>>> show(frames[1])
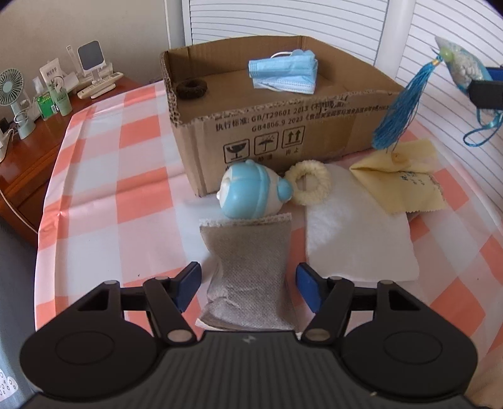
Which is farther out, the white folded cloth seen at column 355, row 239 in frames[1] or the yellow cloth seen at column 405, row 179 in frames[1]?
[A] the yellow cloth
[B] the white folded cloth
[A] the yellow cloth

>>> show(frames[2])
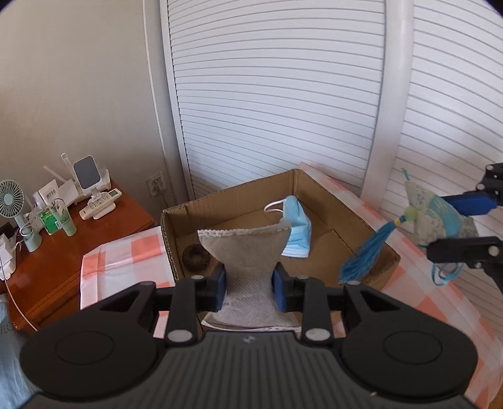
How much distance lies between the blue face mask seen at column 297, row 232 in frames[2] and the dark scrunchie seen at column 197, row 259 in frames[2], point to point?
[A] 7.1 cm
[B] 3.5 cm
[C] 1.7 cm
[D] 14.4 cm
[D] 14.4 cm

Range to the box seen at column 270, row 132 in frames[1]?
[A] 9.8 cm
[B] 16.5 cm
[B] 16.5 cm

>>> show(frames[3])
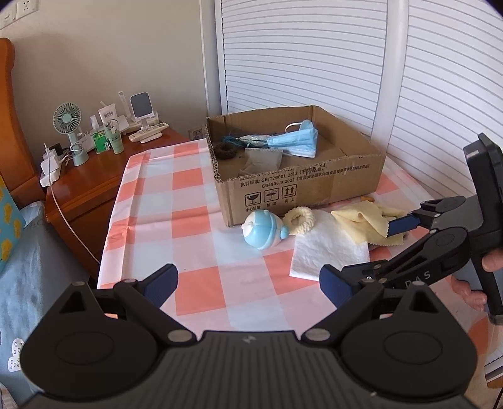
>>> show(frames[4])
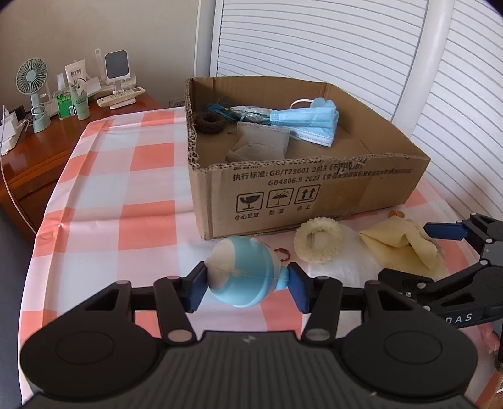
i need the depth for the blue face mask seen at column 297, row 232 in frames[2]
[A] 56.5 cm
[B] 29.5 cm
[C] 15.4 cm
[B] 29.5 cm

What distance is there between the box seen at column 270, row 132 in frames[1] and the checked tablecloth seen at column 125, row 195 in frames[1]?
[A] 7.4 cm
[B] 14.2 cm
[B] 14.2 cm

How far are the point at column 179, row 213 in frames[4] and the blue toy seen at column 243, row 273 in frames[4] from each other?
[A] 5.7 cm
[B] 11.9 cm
[B] 11.9 cm

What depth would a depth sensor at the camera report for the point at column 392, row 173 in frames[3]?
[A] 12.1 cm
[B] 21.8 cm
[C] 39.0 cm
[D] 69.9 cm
[C] 39.0 cm

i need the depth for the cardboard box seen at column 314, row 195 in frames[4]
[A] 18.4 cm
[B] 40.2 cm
[A] 18.4 cm

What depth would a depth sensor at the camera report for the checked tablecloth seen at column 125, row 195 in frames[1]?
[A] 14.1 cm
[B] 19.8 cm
[B] 19.8 cm

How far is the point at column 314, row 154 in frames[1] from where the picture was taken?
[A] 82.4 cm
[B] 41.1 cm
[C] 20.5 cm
[C] 20.5 cm

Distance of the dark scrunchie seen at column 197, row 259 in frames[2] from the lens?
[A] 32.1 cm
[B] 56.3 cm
[A] 32.1 cm

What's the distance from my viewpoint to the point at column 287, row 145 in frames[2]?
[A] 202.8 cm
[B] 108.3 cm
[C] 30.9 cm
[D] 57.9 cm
[D] 57.9 cm

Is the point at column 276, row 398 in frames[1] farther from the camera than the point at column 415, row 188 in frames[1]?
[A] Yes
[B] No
[B] No

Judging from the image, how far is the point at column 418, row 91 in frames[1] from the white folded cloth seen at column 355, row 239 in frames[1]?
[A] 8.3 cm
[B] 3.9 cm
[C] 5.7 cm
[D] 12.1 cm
[D] 12.1 cm

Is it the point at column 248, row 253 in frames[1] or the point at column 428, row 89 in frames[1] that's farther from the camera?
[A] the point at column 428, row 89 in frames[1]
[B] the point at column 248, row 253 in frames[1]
[A] the point at column 428, row 89 in frames[1]

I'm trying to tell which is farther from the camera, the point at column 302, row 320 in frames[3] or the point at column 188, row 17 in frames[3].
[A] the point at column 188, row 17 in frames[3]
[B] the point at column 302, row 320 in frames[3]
[A] the point at column 188, row 17 in frames[3]

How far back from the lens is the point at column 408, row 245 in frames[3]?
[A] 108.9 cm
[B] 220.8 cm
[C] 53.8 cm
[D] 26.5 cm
[D] 26.5 cm

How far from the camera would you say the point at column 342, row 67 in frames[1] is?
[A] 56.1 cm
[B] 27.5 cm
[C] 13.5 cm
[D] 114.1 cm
[B] 27.5 cm

